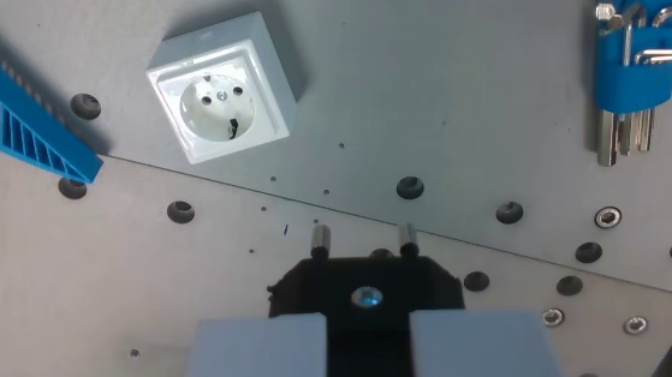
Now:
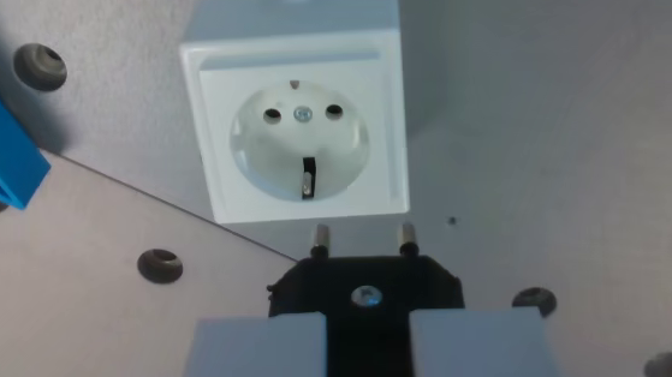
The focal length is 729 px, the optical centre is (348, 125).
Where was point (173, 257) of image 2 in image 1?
[188, 207]
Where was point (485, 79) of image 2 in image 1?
[329, 57]
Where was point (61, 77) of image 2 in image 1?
[99, 110]
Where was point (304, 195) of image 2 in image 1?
[230, 137]
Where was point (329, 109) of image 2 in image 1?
[235, 90]
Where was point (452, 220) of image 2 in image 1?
[341, 145]
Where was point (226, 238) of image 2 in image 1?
[214, 187]
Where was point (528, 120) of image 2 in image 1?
[362, 75]
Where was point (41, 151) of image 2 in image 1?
[97, 155]
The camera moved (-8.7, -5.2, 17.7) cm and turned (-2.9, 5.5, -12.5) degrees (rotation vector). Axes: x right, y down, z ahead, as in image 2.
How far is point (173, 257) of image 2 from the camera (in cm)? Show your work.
In image 1: (188, 207)
Lens distortion: small
With the camera's turn undone = (188, 207) rotated by (2.9, -5.5, 12.5) degrees = (104, 127)
Disparity in y = 127 - 257 = -130 px
Pixels from centre = 127 - 125 = 2 px
Depth = (focal length · move down - pixels from centre · move ahead) / disparity = (729 · (-5.2) - 2 · 17.7) / (-130) = (-3790.8 - 35.4) / (-130) = -3826.2 / (-130) = 29.4 cm
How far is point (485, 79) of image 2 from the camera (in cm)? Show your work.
In image 1: (329, 57)
Lens distortion: small
With the camera's turn undone = (329, 57) rotated by (2.9, -5.5, 12.5) degrees = (278, 9)
Disparity in x = 278 - 485 = -207 px
Pixels from centre = 278 - 348 = -70 px
Depth = (focal length · move right - pixels from centre · move ahead) / disparity = (729 · (-8.7) - (-70) · 17.7) / (-207) = (-6342.3 - (-1239)) / (-207) = -5103.3 / (-207) = 24.7 cm
